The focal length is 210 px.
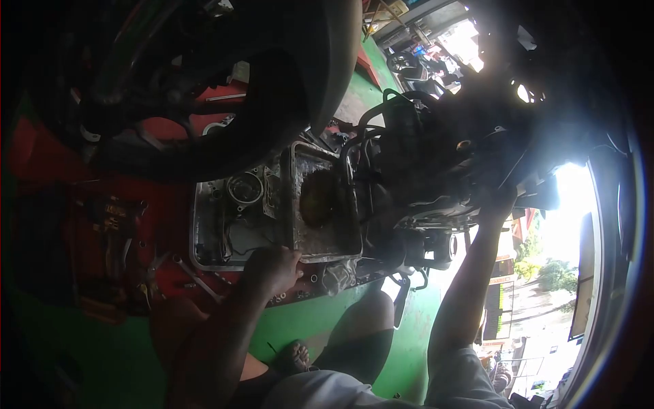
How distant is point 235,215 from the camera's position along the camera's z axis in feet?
1.677

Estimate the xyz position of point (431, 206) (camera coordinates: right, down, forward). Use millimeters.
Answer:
(233, -1, 379)

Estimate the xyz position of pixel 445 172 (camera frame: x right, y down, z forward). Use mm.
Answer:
(247, -67, 343)

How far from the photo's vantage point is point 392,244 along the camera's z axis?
843 mm

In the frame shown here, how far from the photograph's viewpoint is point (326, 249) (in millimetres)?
689

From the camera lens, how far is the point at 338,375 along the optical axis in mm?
316

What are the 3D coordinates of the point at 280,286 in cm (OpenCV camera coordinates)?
(-5.7, 12.3, 30.6)

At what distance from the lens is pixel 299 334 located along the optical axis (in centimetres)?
71.4

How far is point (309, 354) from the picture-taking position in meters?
0.703

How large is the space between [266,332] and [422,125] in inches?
29.88

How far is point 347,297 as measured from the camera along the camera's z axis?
36.20 inches

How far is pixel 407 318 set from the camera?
121.5cm

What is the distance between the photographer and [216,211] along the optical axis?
1.540 feet

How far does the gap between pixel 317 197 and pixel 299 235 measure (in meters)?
0.167
